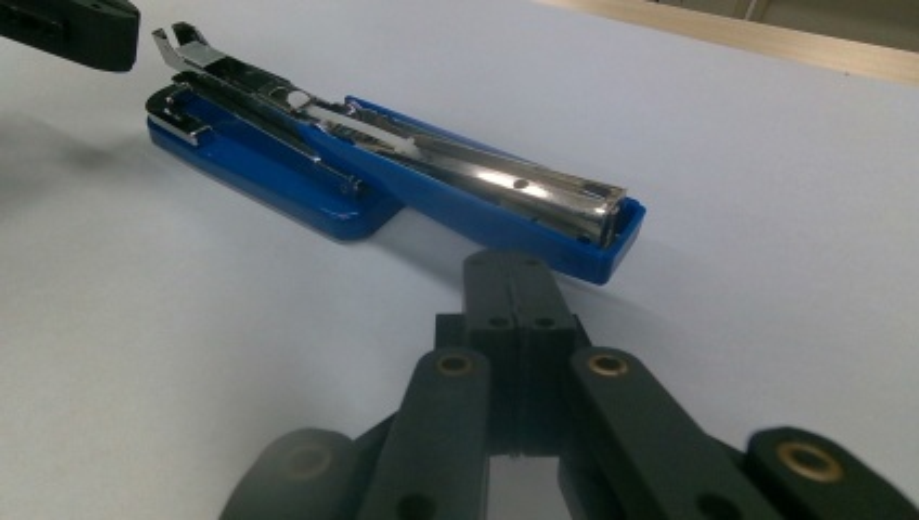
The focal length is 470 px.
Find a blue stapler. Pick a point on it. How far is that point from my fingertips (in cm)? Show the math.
Where the fingertips would meet: at (496, 286), depth: about 11.2 cm
Blue stapler: at (343, 161), depth: about 15.8 cm
Ahead = object depth - fingertip depth = 15.8 - 11.2 = 4.6 cm
Right of the fingertips: about -4.7 cm
Down from the fingertips: about -3.9 cm
Total distance = sqrt(ahead^2 + right^2 + down^2) = sqrt(4.6^2 + (-4.7)^2 + (-3.9)^2) = 7.6 cm
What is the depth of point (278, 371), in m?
0.133
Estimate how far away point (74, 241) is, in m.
0.171
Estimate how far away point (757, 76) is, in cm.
23.5
